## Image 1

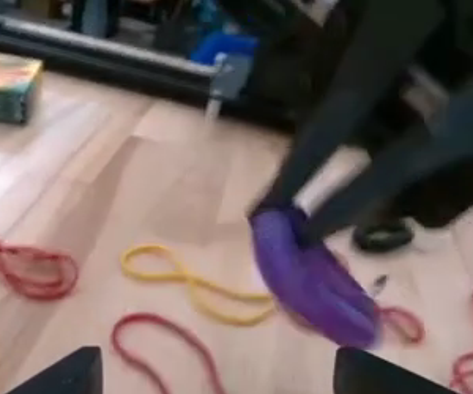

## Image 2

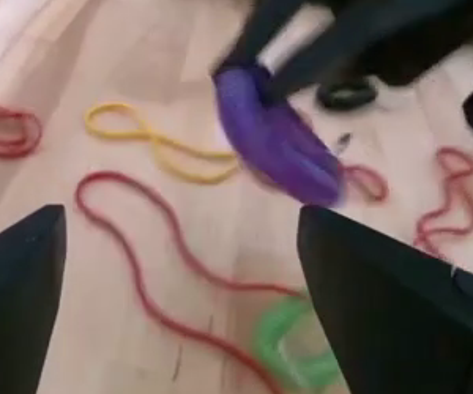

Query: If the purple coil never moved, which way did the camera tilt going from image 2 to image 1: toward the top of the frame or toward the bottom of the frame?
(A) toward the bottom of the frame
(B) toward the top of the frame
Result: B
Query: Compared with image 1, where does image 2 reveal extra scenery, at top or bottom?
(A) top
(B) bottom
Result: B
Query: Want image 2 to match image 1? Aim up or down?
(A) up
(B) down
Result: A
